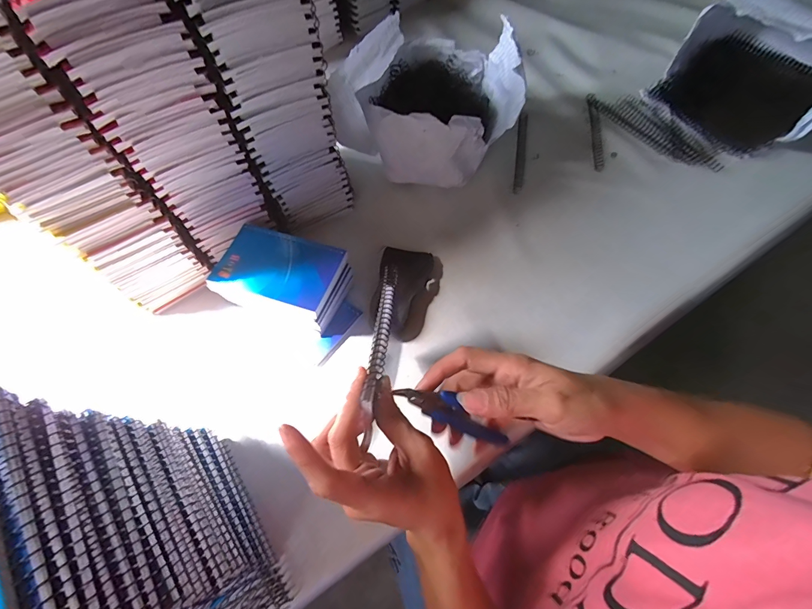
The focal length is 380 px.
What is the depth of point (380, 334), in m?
0.298
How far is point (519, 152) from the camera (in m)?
0.543
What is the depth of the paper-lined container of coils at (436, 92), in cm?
51.3
